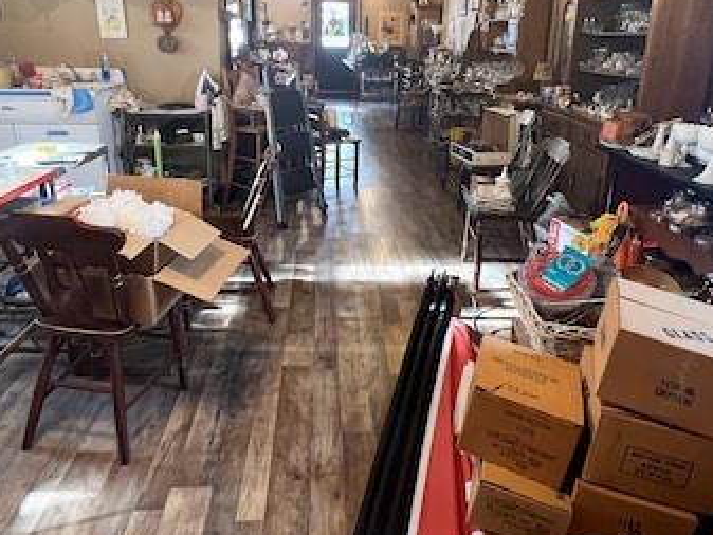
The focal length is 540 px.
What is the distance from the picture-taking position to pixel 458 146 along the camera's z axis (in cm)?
466

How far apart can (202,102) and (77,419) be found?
9.64 ft

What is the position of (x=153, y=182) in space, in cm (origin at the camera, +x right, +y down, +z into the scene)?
(-91, -40, 239)

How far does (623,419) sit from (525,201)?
2616 millimetres

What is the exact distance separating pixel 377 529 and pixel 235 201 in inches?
125

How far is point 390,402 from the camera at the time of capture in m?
2.28

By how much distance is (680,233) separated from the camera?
2.26 m

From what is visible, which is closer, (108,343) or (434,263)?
(108,343)

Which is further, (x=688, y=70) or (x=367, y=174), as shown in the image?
(x=367, y=174)

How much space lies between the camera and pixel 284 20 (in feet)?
40.0

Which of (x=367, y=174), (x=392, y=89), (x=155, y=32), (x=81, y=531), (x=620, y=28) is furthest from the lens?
(x=392, y=89)

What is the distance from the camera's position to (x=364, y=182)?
5.49 meters

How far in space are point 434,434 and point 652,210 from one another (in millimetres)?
1736

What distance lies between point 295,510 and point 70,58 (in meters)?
4.35

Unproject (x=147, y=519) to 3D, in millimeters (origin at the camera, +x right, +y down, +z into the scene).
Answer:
(-664, 774, 1854)

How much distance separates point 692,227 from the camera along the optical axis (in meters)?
2.27

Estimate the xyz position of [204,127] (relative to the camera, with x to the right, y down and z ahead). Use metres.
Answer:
(-1.30, -1.23, 4.46)

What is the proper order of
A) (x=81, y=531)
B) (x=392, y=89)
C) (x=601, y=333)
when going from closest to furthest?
(x=601, y=333) → (x=81, y=531) → (x=392, y=89)

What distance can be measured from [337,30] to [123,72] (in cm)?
878

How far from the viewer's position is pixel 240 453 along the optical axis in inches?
83.2

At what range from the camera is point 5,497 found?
1.91 m

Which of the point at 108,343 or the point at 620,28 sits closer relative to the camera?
the point at 108,343

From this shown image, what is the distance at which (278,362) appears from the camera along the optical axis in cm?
263
